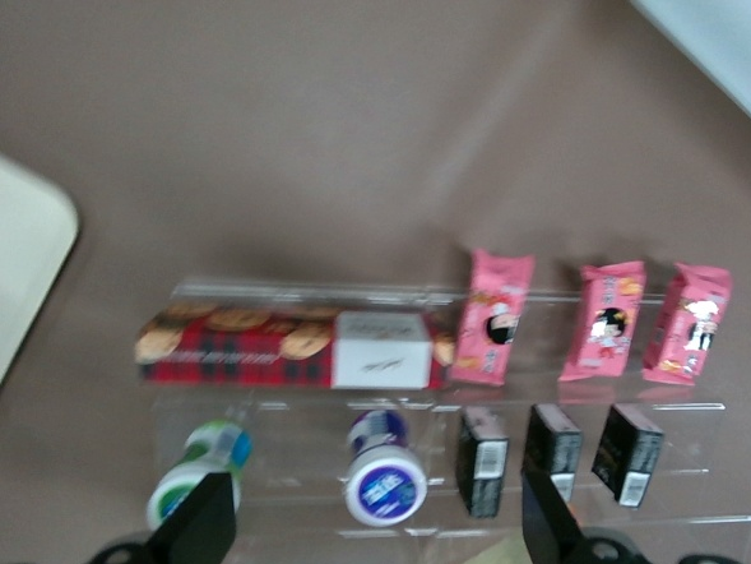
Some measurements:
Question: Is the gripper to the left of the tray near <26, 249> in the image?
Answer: nope

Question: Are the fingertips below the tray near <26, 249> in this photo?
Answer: yep

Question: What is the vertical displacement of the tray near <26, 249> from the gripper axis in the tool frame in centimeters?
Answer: up by 6.8

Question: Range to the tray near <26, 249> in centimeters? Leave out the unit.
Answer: 43.2

